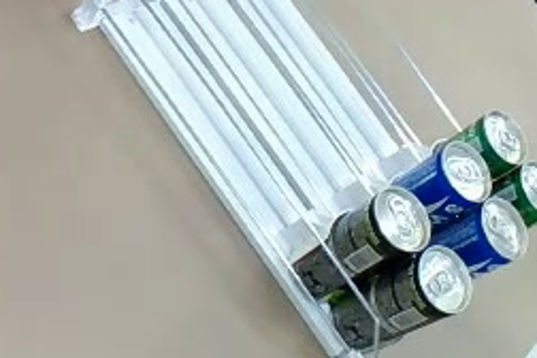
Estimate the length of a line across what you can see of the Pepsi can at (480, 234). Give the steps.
Physical size ≈ 4.5 cm
Opposite edges: (469, 215), (499, 265)
Apparent size = √((499 - 469)² + (265 - 215)²) = 58 px
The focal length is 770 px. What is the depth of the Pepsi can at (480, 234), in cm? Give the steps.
Distance from the camera = focal length · physical size / apparent size = 770 · 4.5 / 58 = 59.7 cm
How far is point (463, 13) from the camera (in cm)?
92.9
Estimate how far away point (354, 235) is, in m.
0.564
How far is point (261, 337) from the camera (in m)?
0.605
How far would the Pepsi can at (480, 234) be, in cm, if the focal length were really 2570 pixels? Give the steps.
Distance from the camera = focal length · physical size / apparent size = 2570 · 4.5 / 58 = 199.4 cm
